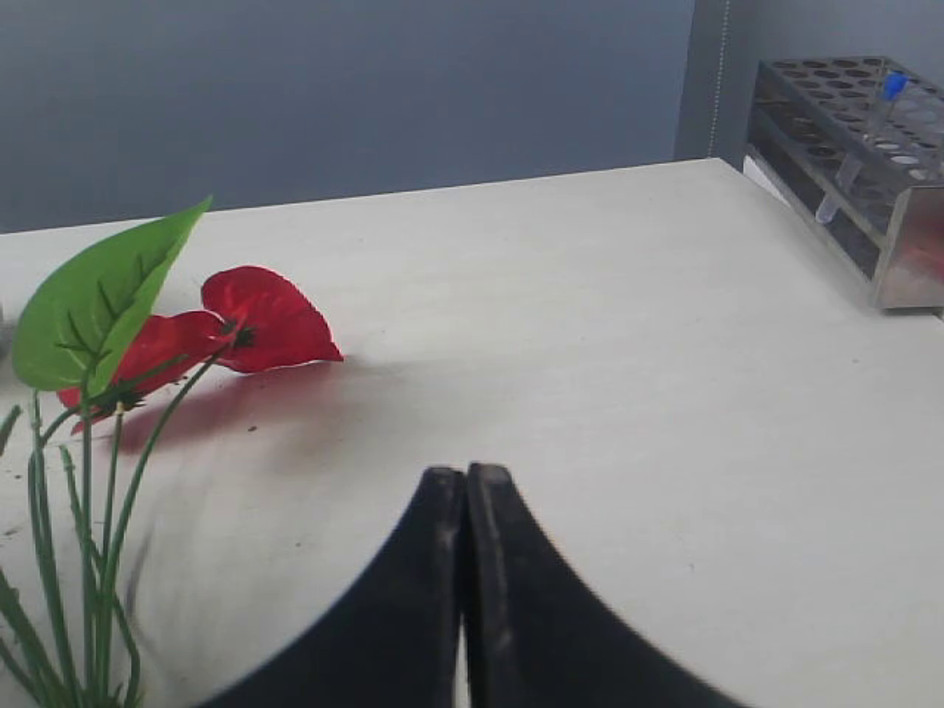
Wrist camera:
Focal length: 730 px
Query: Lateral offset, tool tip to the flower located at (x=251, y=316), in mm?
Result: left: 114
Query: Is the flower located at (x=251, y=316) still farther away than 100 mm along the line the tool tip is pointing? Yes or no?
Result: Yes
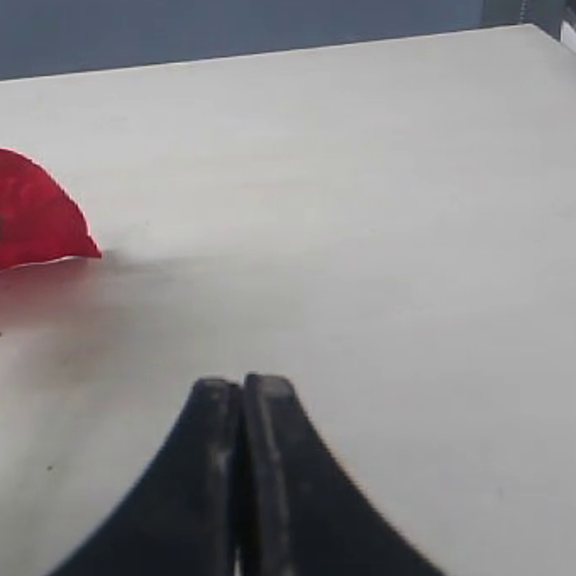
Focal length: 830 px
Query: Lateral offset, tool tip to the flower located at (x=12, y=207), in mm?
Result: left: 109
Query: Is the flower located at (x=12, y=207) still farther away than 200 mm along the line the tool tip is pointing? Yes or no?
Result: Yes
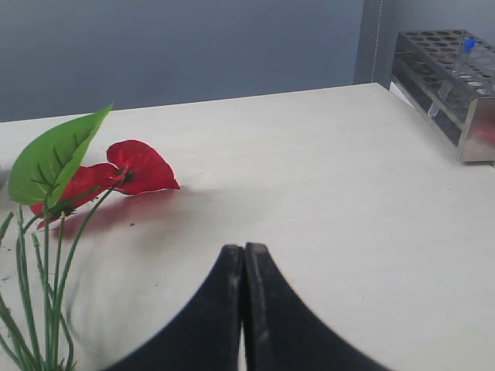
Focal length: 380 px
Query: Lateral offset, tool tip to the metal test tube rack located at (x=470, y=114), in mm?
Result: right: 272
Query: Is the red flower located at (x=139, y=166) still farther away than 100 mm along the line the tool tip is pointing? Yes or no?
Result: Yes
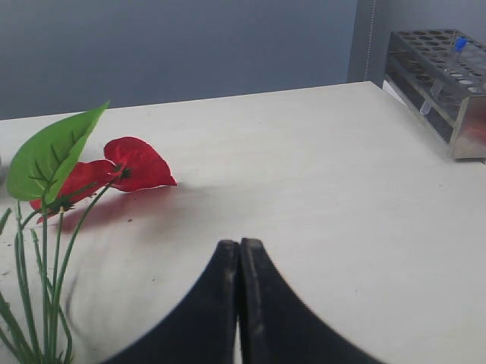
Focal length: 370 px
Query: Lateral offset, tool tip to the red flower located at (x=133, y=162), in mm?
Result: left: 112
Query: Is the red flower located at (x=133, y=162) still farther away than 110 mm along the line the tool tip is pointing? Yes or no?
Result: Yes
